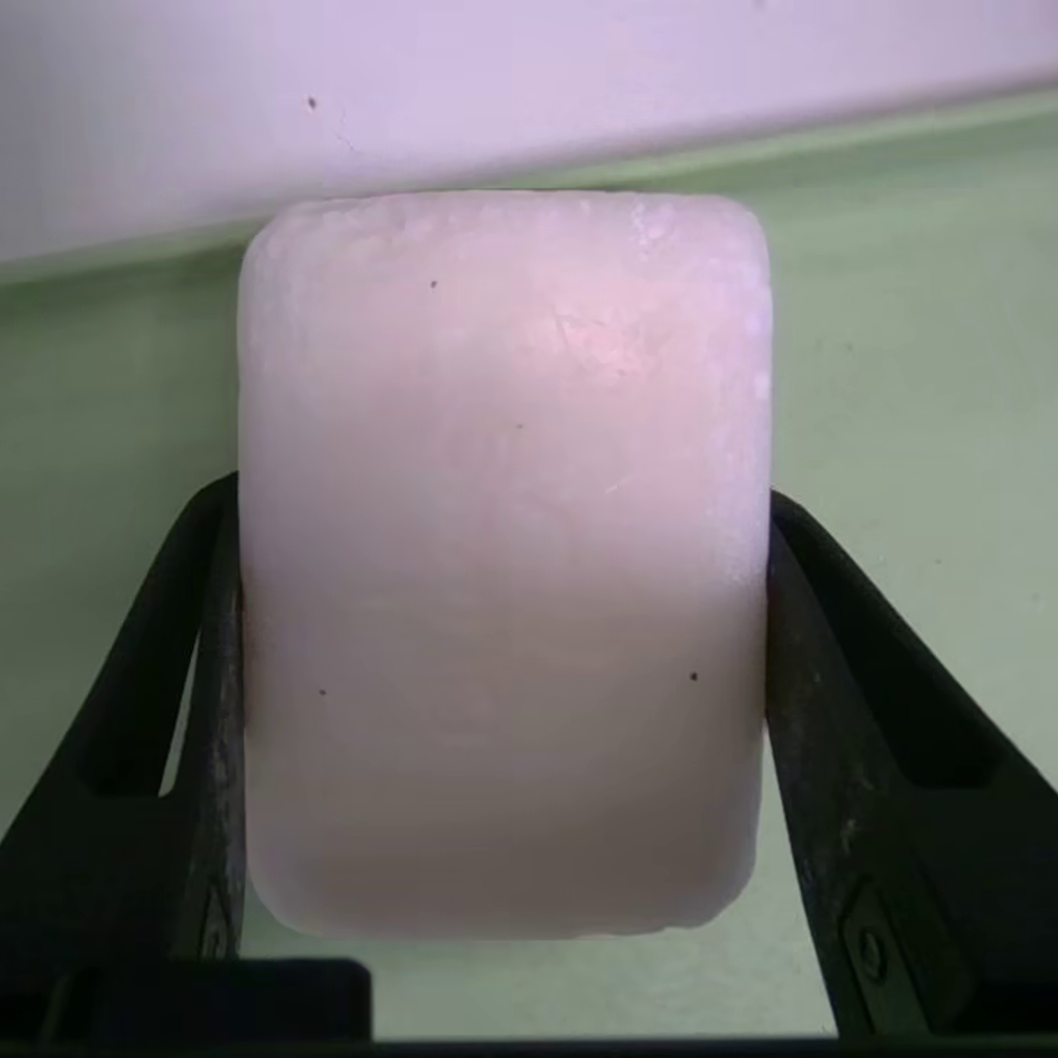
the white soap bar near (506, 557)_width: 0.064 m
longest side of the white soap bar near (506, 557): 0.092 m
